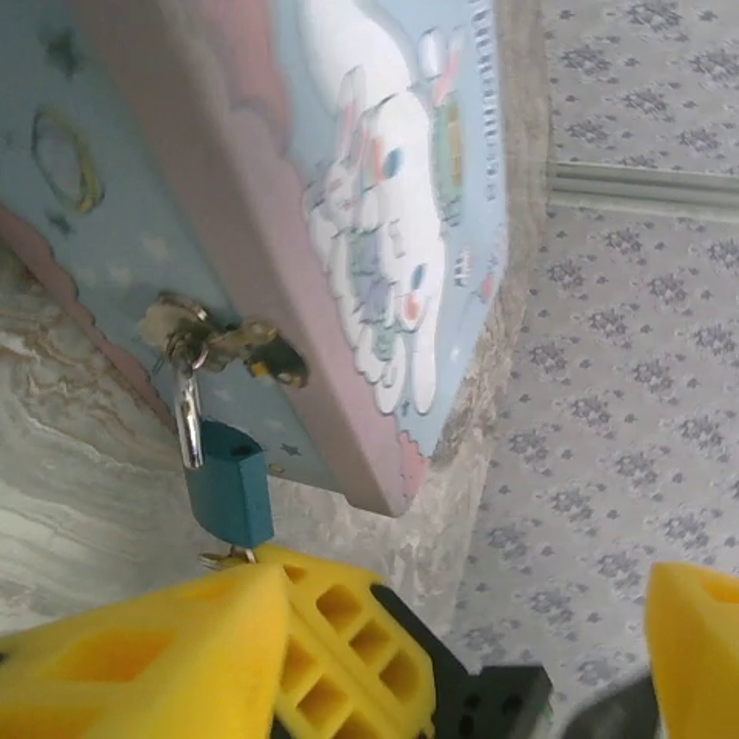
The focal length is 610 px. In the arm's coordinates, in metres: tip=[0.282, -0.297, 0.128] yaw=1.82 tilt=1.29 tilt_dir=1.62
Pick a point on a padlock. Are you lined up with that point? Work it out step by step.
Padlock: pixel (228, 488)
Where the gripper would land if lowered vertically: left of the picture
Error right in the picture ≈ 0.023 m
Error up in the picture ≈ -0.018 m
Picture right, in the arm's axes = (cos(yaw), sin(yaw)) = (cos(1.82), sin(1.82)) = (-0.247, 0.969)
Picture up, in the arm's axes = (-sin(yaw), cos(yaw)) = (-0.969, -0.247)
Move = error right * picture right + error up * picture up = 0.023 * (-0.247, 0.969) + (-0.018) * (-0.969, -0.247) = (0.012, 0.027) m
Goal = tip + move = (0.282, -0.297) + (0.012, 0.027) = (0.294, -0.270) m
Distance to move = sqrt(0.012^2 + 0.027^2) = 0.030 m
Lined up (within 0.02 m)? 0.030 >= 0.02, so no
